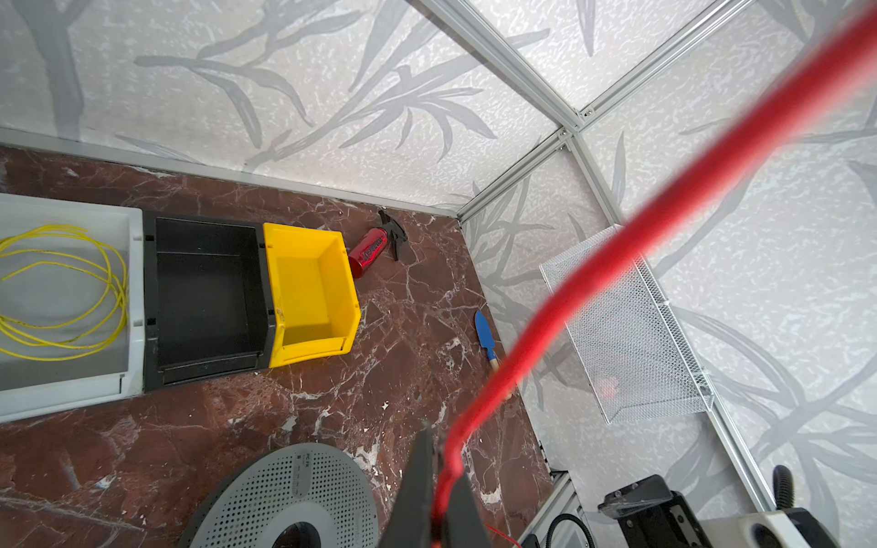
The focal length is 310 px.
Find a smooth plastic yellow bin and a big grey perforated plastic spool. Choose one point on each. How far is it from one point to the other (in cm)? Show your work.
Smooth plastic yellow bin: pixel (309, 267), depth ≈ 53.4 cm
Big grey perforated plastic spool: pixel (306, 484), depth ≈ 35.3 cm
Gap across the image ≈ 24.7 cm
Depth gap = 53.4 − 35.3 = 18.1 cm
Total distance = √(gap across the image² + depth gap²) = √(24.7² + 18.1²) = 30.6 cm
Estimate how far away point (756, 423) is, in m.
0.565
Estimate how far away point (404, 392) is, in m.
0.566
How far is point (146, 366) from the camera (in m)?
0.311
